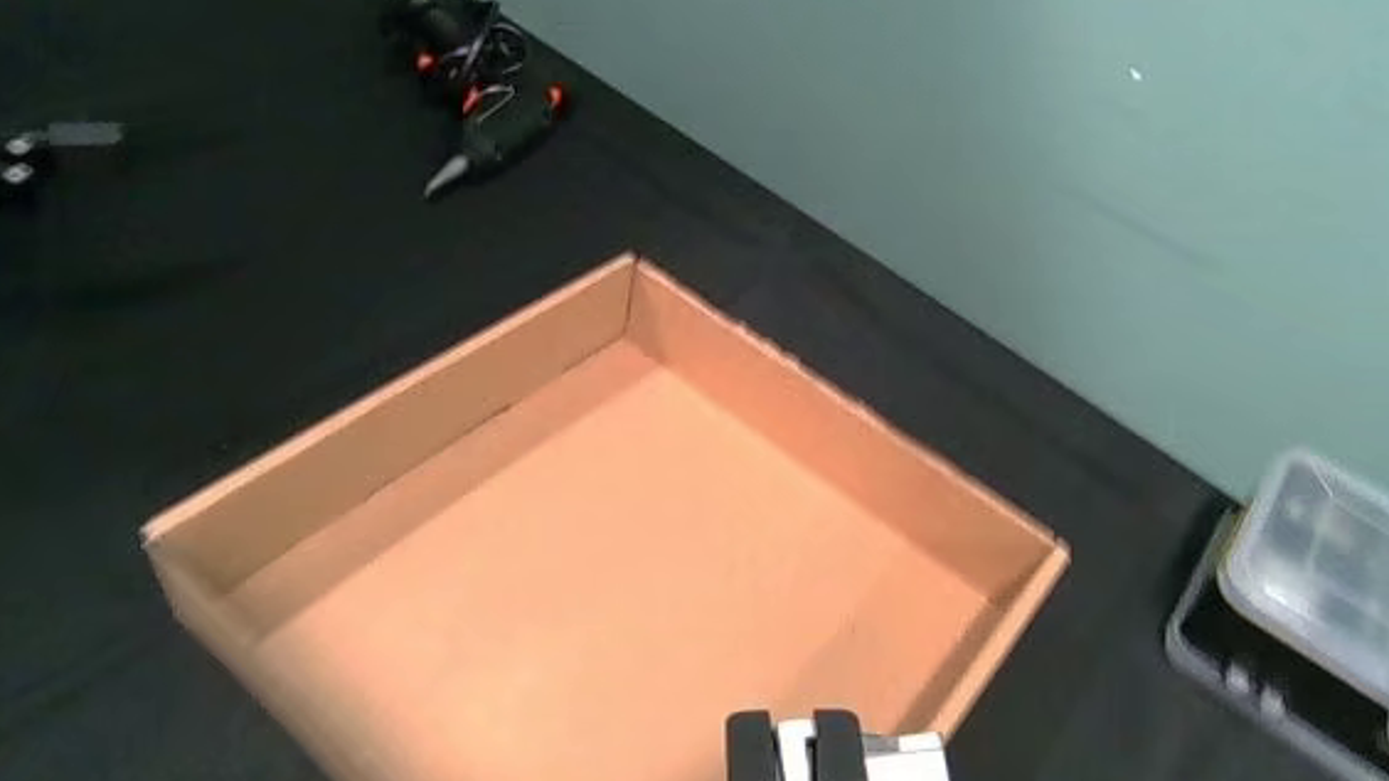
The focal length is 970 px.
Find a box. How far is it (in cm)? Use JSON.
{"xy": [607, 530], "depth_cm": 34.1}
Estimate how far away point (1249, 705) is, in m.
0.334
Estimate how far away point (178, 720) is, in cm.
27.0
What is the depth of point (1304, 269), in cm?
61.3
